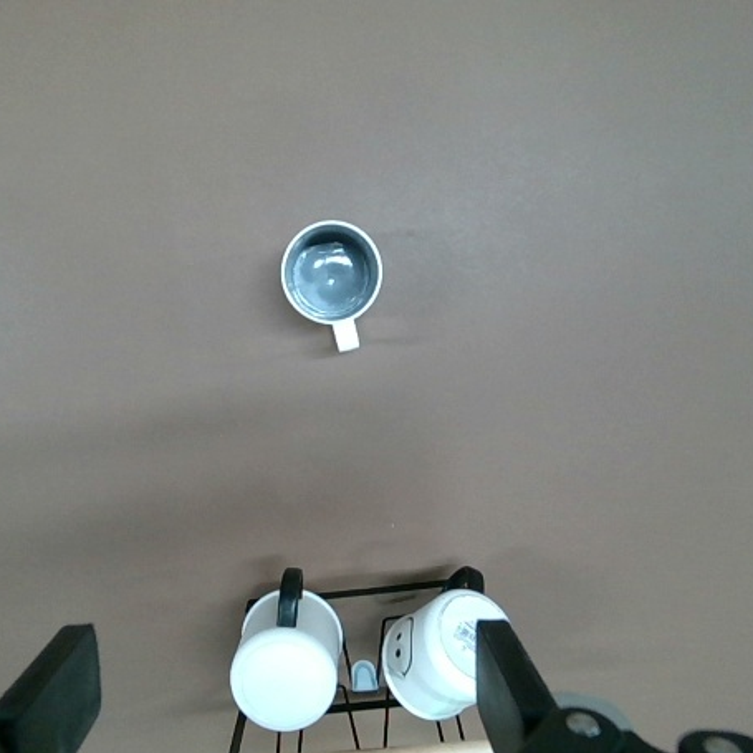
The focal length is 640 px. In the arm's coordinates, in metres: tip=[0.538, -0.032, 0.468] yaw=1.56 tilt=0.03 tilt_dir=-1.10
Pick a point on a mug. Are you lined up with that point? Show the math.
Mug: pixel (431, 646)
Where the gripper would land: (328, 398)
Offset right in the image ≈ 0.082 m
Offset up in the image ≈ -0.182 m
Image right, in the arm's axes = (cos(yaw), sin(yaw)) = (cos(1.56), sin(1.56)) = (0.011, 1.000)
Image up, in the arm's axes = (-sin(yaw), cos(yaw)) = (-1.000, 0.011)
Move = offset right * image right + offset up * image up = 0.082 * (0.011, 1.000) + (-0.182) * (-1.000, 0.011) = (0.183, 0.080) m
Goal = tip + move = (0.538, -0.032) + (0.183, 0.080) = (0.721, 0.048) m
Length of the move = sqrt(0.183^2 + 0.080^2) = 0.200 m
Lined up (within 0.02 m)? 0.200 >= 0.02, so no
